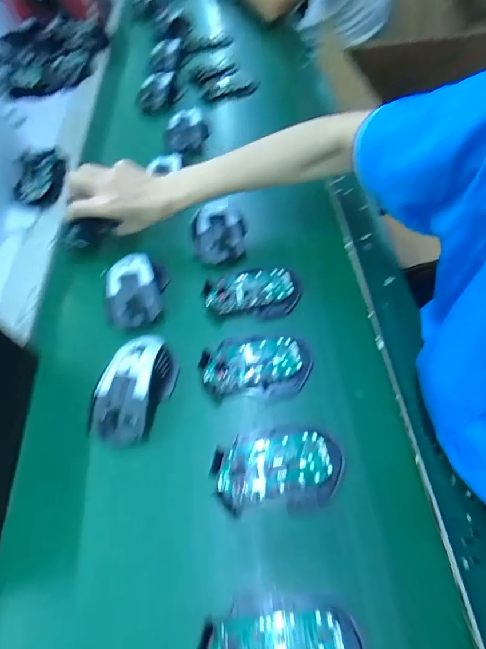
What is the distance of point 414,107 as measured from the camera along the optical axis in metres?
0.303

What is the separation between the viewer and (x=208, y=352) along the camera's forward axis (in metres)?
0.399

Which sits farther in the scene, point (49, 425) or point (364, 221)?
point (364, 221)

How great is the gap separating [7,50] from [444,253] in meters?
1.082

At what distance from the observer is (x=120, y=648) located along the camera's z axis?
350mm

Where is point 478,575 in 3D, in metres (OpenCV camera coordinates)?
(0.181, 0.193, 0.281)

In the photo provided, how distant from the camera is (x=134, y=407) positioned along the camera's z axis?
13.69 inches

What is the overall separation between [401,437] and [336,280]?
0.201 metres

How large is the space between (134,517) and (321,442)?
0.847ft

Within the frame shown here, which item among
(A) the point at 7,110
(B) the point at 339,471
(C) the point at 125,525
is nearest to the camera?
(B) the point at 339,471

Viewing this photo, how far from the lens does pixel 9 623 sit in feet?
1.127

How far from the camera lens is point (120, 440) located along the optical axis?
0.349m

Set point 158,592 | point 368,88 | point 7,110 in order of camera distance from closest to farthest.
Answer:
point 158,592 < point 368,88 < point 7,110

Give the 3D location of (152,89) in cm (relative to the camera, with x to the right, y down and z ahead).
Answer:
(-17.0, -44.2, 68.8)

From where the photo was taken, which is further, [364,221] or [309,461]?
[364,221]

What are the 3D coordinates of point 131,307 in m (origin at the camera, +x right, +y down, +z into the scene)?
(-0.127, -0.020, 0.418)

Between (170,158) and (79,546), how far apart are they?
1.719 feet

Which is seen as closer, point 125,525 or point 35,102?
point 125,525

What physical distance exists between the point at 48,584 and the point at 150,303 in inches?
12.14

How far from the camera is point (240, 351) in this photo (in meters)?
0.396

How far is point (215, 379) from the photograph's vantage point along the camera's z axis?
379 mm

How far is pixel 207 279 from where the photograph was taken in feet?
1.494
